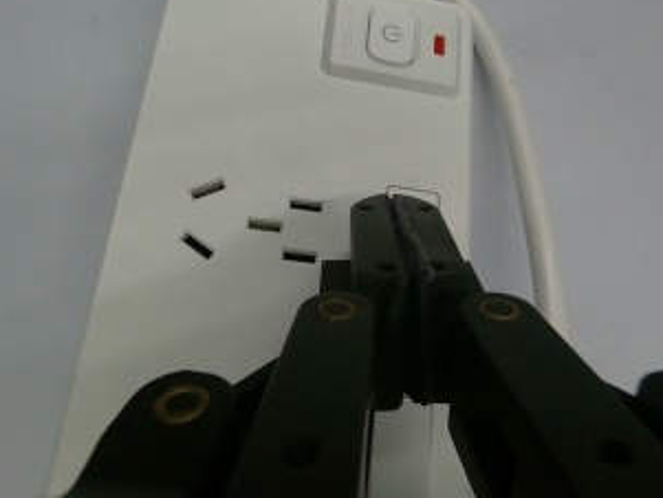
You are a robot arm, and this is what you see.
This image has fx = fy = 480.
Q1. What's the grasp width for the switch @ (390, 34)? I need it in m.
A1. 0.013

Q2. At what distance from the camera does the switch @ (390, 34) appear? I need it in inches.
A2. 5.2

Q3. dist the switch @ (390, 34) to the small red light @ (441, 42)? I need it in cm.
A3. 1.5

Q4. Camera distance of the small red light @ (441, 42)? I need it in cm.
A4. 13.4

